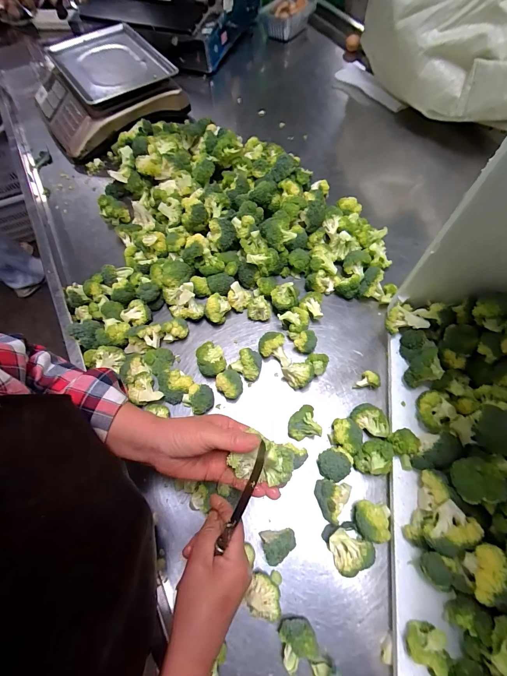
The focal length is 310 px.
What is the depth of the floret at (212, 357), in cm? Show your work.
Opposite edges: (211, 341), (211, 378)
Actual size ≈ 6.4 cm
Apparent size = 378 − 341 = 37 px
Depth = focal length × actual size / apparent size = 310 × 6.4 / 37 = 53.6 cm
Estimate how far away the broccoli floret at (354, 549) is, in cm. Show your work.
Opposite edges: (343, 528), (343, 576)
Actual size ≈ 6.4 cm
Apparent size = 576 − 528 = 48 px
Depth = focal length × actual size / apparent size = 310 × 6.4 / 48 = 41.3 cm
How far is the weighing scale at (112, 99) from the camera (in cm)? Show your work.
Opposite edges: (46, 123), (175, 66)
Actual size ≈ 36.6 cm
Apparent size = √((175 − 46)² + (123 − 66)²) = 141 px
Depth = focal length × actual size / apparent size = 310 × 36.6 / 141 = 80.5 cm
